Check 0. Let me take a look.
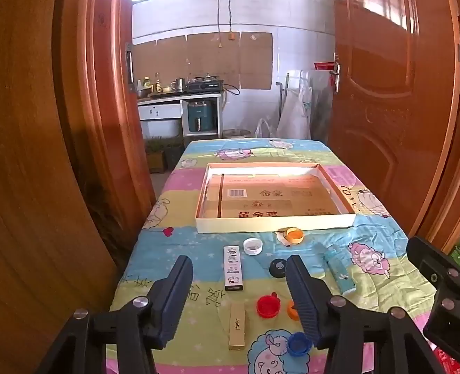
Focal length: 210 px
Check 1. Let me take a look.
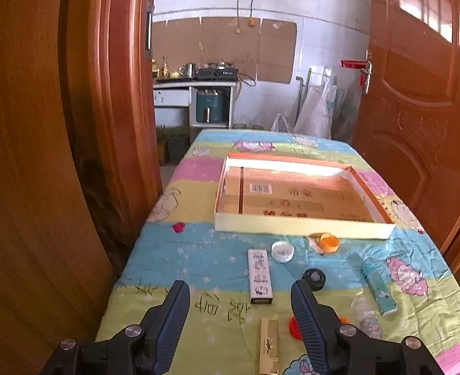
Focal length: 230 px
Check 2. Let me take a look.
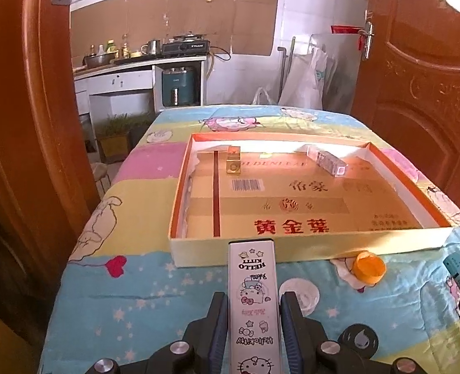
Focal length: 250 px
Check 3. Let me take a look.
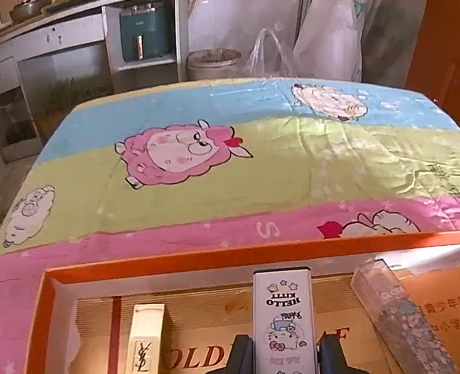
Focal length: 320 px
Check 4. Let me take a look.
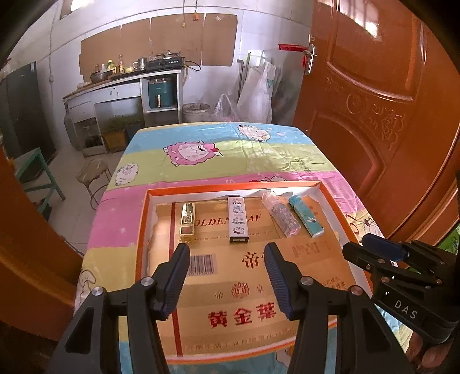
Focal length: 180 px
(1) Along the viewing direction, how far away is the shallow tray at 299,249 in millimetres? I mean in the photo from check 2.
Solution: 199 mm, roughly.
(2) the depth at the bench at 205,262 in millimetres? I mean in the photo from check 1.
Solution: Somewhere near 283 mm.
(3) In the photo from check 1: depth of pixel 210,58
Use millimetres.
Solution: It's 2001 mm away.
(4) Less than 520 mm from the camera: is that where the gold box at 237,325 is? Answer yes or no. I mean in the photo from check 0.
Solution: Yes
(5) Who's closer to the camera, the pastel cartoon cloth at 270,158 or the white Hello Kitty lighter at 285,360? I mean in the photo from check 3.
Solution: I'd say the white Hello Kitty lighter.
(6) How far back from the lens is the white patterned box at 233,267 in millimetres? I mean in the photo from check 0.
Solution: About 295 mm from the camera.
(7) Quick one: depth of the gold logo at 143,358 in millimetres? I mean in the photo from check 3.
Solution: Approximately 130 mm.
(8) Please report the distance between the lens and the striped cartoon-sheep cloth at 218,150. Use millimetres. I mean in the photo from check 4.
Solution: 393 mm from the camera.
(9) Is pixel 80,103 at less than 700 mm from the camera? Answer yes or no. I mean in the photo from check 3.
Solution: No
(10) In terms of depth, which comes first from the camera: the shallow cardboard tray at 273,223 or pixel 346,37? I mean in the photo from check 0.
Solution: The shallow cardboard tray at 273,223.
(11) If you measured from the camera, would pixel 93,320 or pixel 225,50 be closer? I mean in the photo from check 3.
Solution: Going with pixel 93,320.
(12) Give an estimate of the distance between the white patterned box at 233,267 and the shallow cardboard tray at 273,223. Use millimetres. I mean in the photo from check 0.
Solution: It comes to 111 mm.
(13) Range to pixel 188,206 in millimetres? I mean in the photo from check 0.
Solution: 447 mm.
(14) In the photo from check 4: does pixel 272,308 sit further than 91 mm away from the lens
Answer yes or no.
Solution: Yes
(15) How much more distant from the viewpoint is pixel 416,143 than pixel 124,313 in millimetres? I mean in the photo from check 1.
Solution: 439 mm farther.
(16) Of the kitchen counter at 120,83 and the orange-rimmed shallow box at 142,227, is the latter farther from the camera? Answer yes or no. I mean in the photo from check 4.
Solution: No
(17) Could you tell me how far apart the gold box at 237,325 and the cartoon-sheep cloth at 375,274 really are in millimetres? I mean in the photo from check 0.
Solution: Looks like 231 mm.
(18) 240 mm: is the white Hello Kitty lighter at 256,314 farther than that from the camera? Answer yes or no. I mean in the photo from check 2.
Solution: No
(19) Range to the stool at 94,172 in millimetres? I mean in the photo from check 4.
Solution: The stool at 94,172 sits about 887 mm away.
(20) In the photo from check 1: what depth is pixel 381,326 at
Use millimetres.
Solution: I'd estimate 193 mm.
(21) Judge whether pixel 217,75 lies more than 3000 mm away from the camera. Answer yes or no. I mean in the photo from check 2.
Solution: No
